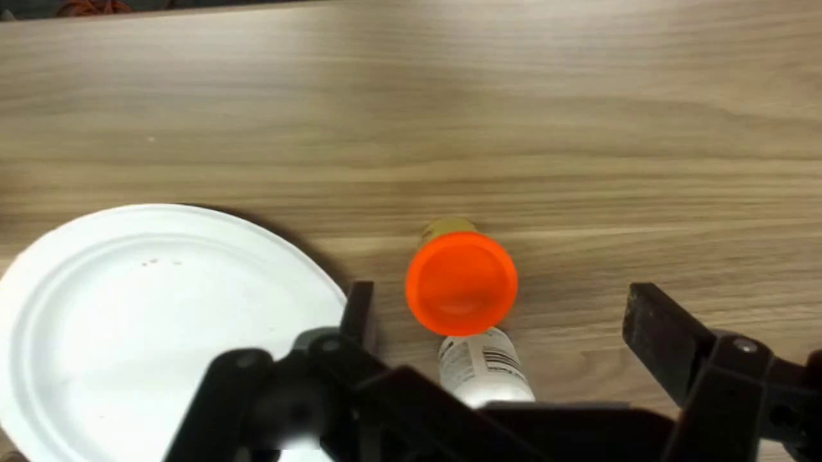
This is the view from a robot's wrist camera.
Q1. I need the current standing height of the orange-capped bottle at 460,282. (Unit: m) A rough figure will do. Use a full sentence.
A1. As it sits, the orange-capped bottle at 460,282 is 0.06 m tall.

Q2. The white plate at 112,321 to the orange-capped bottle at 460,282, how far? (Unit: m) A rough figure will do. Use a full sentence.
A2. The actual distance between the white plate at 112,321 and the orange-capped bottle at 460,282 is close to 0.21 m.

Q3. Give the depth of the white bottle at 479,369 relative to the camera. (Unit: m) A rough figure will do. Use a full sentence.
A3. The camera sees the white bottle at 479,369 at a depth of 0.24 m.

